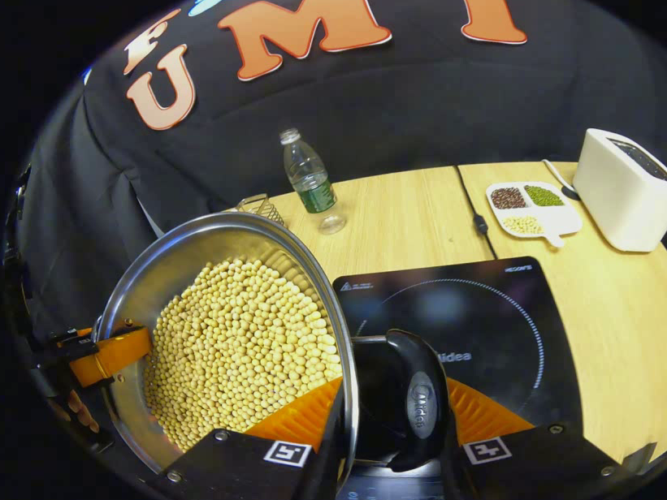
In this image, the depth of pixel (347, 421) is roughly 8.7 cm.
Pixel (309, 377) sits 15.9 cm from the camera.
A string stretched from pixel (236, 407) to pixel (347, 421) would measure 12.4 cm.
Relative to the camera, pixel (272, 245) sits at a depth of 18.0 cm.
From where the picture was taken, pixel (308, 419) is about 8.8 cm away.
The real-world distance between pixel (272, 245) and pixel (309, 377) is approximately 10.7 cm.
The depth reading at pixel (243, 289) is 21.1 cm.
